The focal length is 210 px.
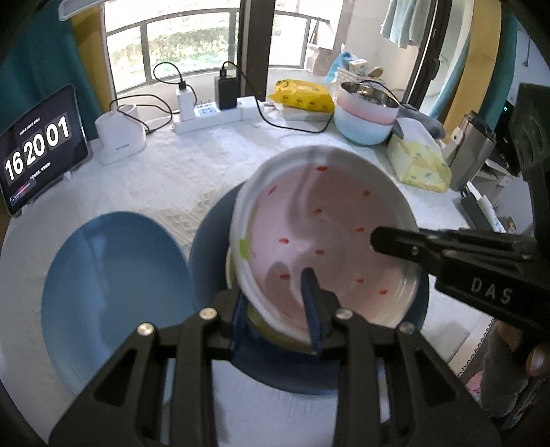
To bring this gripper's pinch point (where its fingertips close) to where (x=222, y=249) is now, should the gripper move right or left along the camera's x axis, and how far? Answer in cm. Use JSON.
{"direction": "left", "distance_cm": 3.3}

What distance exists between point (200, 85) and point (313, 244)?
6.164 feet

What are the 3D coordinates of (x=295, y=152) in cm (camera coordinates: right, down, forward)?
(1.3, -4.2, 12.2)

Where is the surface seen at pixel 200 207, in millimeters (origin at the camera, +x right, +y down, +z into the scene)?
(-90, -18, 249)

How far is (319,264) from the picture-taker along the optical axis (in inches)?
5.99

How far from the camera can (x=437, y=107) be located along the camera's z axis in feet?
2.511

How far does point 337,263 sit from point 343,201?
4.7cm

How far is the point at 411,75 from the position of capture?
0.681 meters

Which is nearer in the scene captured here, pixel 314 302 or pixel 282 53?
pixel 314 302

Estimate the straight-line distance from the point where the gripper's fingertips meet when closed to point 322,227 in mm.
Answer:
56

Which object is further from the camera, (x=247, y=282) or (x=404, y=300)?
(x=404, y=300)

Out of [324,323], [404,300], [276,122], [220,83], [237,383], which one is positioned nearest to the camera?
[324,323]

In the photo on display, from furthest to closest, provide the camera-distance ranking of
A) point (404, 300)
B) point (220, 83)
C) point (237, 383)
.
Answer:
point (220, 83) > point (237, 383) > point (404, 300)

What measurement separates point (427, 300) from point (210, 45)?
6.877 ft

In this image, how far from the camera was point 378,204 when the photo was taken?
0.140 m

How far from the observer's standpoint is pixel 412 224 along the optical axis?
0.123 meters

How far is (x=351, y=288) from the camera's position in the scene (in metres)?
0.144

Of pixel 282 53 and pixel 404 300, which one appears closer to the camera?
pixel 404 300

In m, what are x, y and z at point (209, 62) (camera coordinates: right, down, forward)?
(-0.577, -1.438, 1.430)

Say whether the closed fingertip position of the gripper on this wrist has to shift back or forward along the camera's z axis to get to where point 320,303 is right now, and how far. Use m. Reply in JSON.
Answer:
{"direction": "back", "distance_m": 0.044}

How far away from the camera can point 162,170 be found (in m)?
0.286

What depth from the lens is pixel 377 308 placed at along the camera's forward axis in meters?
0.121

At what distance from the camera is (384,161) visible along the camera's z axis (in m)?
0.347

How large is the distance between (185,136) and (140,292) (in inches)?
11.44

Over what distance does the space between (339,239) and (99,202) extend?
0.324 meters

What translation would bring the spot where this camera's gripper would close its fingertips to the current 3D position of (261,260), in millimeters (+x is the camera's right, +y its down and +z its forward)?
(-7, -10, 4)

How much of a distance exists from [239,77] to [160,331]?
613 millimetres
